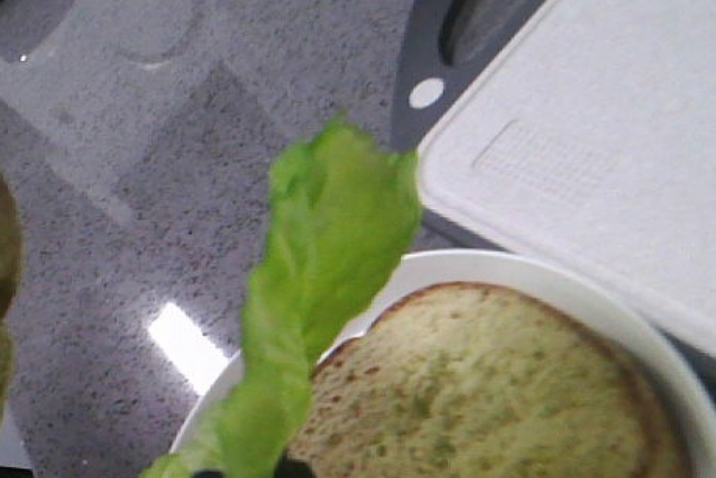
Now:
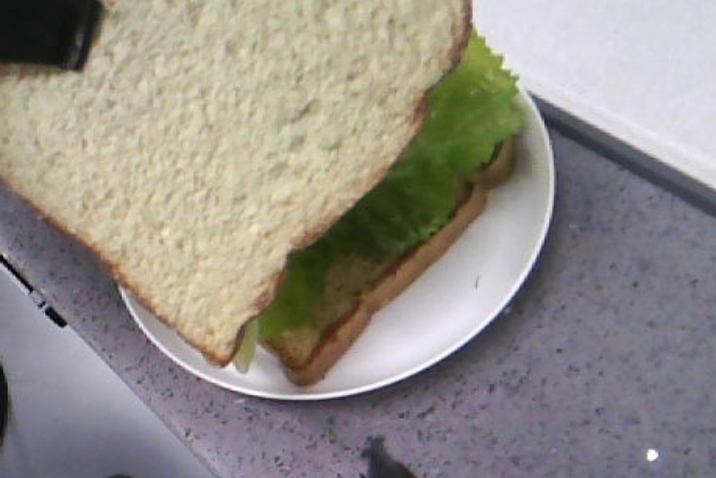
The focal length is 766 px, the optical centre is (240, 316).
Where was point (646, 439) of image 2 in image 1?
out of view
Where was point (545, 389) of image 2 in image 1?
out of view
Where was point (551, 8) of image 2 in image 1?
out of view
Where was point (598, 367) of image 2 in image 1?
out of view
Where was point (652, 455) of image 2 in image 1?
out of view
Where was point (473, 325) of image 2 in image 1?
out of view
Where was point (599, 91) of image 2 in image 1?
out of view
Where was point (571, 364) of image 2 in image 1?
out of view
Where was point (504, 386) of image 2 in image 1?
out of view
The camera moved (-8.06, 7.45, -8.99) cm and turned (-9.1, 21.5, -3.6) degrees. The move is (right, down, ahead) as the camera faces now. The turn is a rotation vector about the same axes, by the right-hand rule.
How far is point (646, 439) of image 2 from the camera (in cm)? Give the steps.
Match in image 1: out of view, so can't triangulate
Depth by eye ~ 26.1 cm
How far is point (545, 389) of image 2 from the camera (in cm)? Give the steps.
Match in image 1: out of view, so can't triangulate
Depth by eye ~ 27.8 cm
